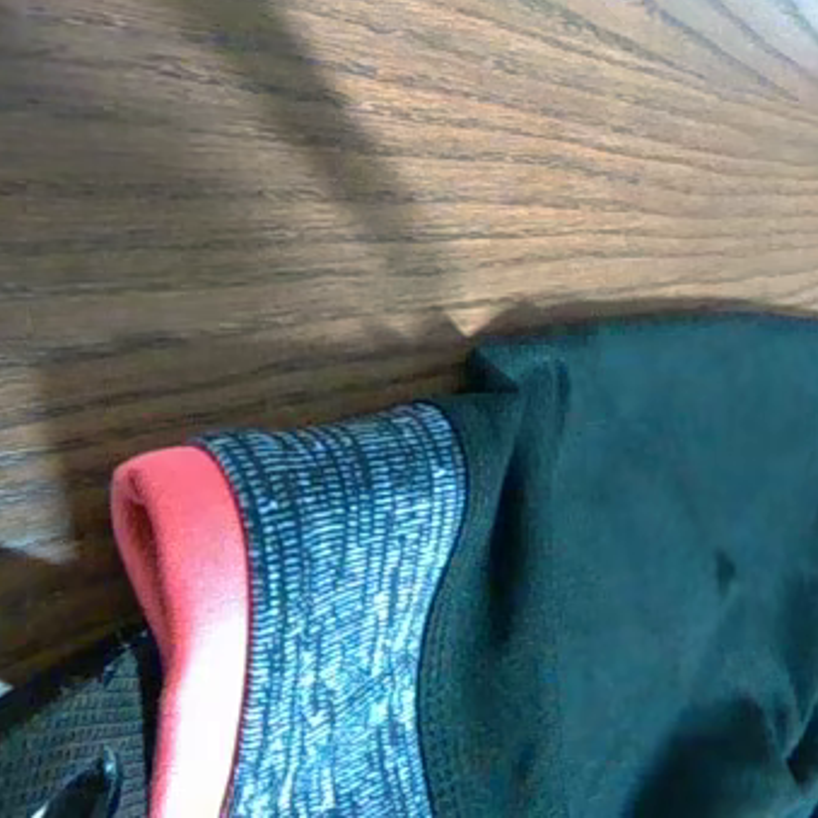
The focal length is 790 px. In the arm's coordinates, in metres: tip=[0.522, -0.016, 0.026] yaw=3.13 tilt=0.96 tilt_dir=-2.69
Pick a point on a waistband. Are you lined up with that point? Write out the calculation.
Waistband: at (331, 602)
Where the gripper would land, going straight down: (394, 629)
Offset right in the image ≈ -0.011 m
Offset up in the image ≈ 0.007 m
Image right, in the arm's axes = (cos(yaw), sin(yaw)) = (cos(3.13), sin(3.13)) = (-1.000, 0.012)
Image up, in the arm's axes = (-sin(yaw), cos(yaw)) = (-0.012, -1.000)
Move = offset right · image right + offset up · image up = -0.011 · (-1.000, 0.012) + 0.007 · (-0.012, -1.000) = (0.011, -0.007) m
Goal = tip + move = (0.522, -0.016) + (0.011, -0.007) = (0.533, -0.023) m
Distance to move = √(0.011² + (-0.007)²) = 0.013 m
Lined up (within 0.02 m)? 0.013 < 0.02, so yes
